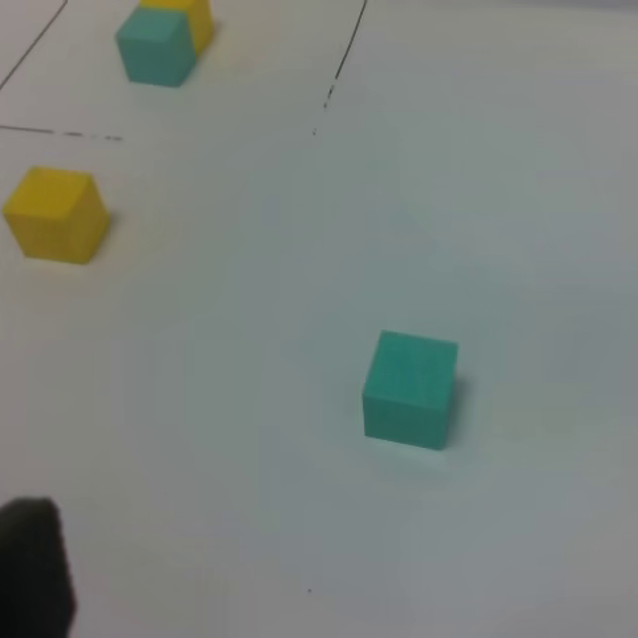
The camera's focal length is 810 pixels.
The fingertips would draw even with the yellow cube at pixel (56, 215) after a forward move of 37.2 centimeters.
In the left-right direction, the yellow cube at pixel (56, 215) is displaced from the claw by 17.4 centimeters to the left.
